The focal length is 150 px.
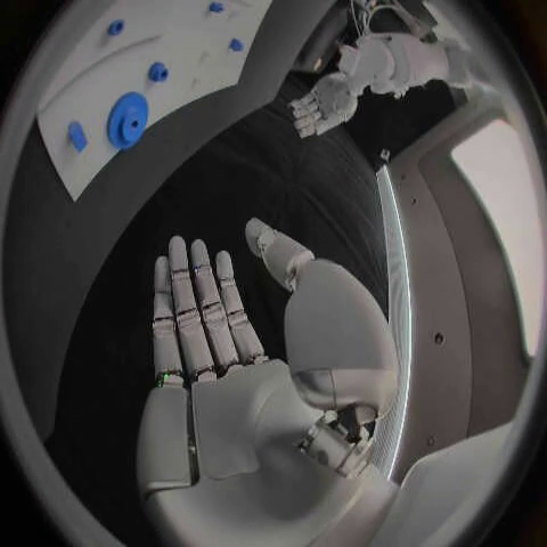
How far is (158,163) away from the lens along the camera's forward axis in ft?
0.746

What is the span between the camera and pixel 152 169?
0.216 meters

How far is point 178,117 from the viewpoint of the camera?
19.7 centimetres

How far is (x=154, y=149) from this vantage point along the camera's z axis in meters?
0.193

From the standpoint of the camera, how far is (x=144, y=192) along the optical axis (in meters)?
0.228

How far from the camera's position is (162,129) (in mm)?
180
